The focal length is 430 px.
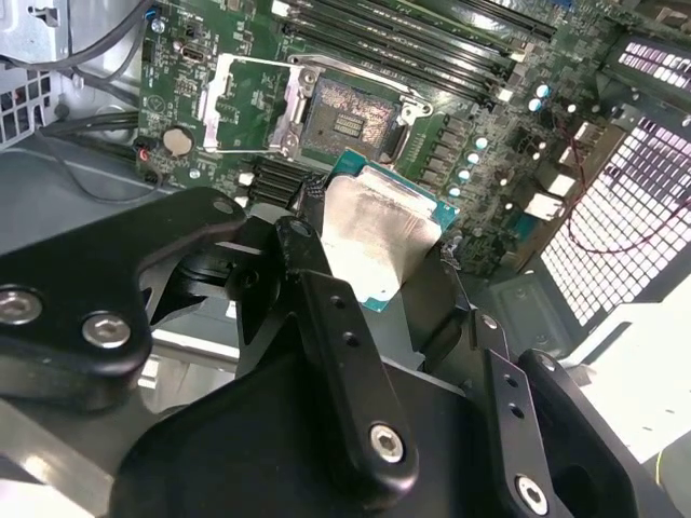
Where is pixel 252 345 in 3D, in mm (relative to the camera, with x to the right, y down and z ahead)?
(-22, 21, 101)

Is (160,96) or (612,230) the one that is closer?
(612,230)

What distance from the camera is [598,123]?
0.284 m

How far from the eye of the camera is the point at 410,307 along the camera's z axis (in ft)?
0.467

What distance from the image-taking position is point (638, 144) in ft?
0.832

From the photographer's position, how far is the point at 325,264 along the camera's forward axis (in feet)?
0.325

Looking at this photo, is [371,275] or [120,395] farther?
[371,275]

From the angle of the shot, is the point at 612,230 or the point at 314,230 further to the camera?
the point at 612,230

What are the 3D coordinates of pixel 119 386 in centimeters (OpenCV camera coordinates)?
(-3.1, 1.8, 5.9)

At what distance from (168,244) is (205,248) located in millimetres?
15

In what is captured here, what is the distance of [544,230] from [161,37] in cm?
29.6

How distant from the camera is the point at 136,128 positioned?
32.4 cm

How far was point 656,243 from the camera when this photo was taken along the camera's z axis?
0.732ft

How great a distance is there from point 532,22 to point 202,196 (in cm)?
25.1

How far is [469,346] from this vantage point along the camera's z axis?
0.352ft

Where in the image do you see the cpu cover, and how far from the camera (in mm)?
(251, 101), 294 mm

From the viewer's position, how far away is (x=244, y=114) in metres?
0.300

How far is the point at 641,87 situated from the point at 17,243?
36.4cm
